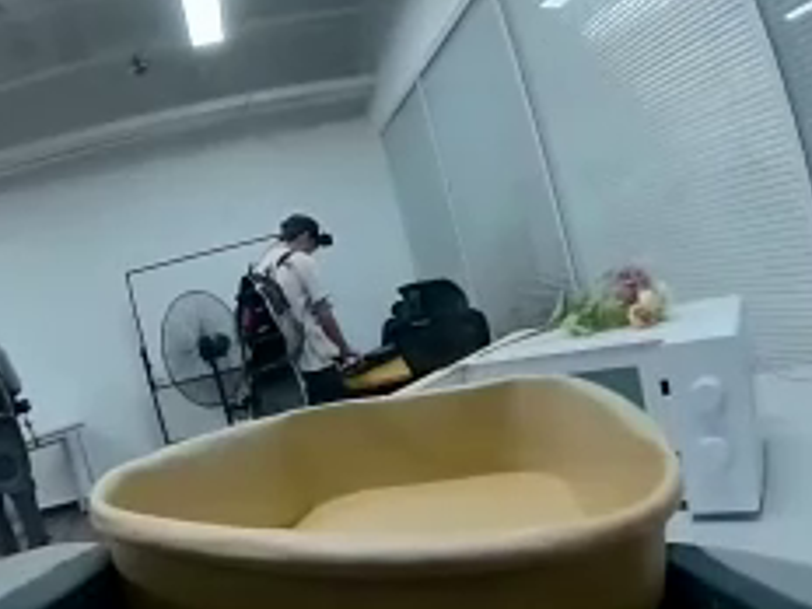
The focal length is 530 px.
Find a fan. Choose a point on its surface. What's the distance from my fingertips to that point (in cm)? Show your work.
Where the fingertips would meet: at (356, 556), depth: about 10.7 cm
Fan: at (201, 358), depth: about 382.2 cm
Forward = object depth - fingertip depth = 382.2 - 10.7 = 371.5 cm
Right of the fingertips: about -140.0 cm
Down from the fingertips: about 33.0 cm
Straight-line distance = sqrt(forward^2 + right^2 + down^2) = sqrt(371.5^2 + (-140.0)^2 + 33.0^2) = 398.4 cm
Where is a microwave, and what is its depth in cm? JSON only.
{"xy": [691, 372], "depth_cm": 64.0}
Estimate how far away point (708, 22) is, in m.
1.212
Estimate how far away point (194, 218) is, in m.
4.299
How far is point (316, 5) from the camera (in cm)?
403.4
